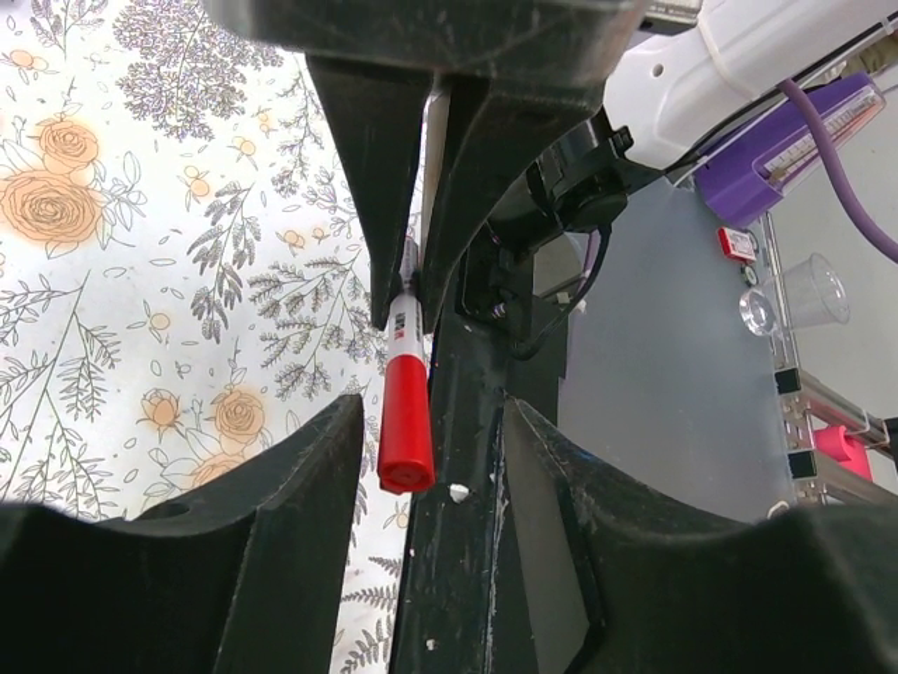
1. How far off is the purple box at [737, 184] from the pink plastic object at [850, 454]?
14.8 inches
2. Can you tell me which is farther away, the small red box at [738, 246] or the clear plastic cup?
the small red box
